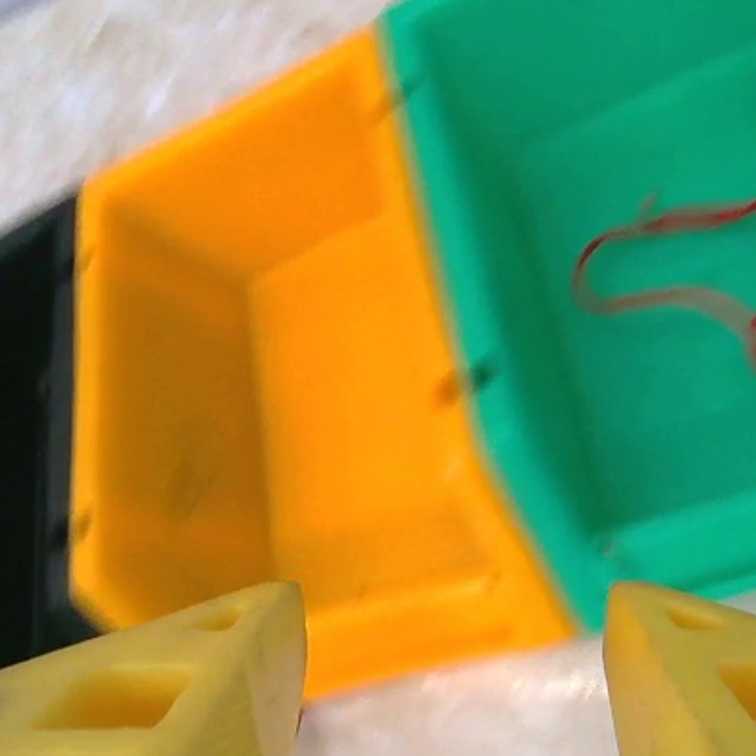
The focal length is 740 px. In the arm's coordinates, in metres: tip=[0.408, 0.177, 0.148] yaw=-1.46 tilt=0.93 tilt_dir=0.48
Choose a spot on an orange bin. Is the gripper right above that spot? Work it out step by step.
Orange bin: at (272, 430)
Going straight down, the gripper lands at: (657, 630)
Error right in the image ≈ -0.136 m
Error up in the image ≈ 0.073 m
Image right, in the arm's axes = (cos(yaw), sin(yaw)) = (cos(-1.46), sin(-1.46)) = (0.111, -0.994)
Image up, in the arm's axes = (-sin(yaw), cos(yaw)) = (0.994, 0.111)
Move = error right × image right + error up × image up = -0.136 × (0.111, -0.994) + 0.073 × (0.994, 0.111) = (0.057, 0.143) m
Goal = tip + move = (0.408, 0.177) + (0.057, 0.143) = (0.465, 0.320) m
Length of the move = √(0.057² + 0.143²) = 0.154 m
Lined up (within 0.02 m)? 0.154 ≥ 0.02, so no
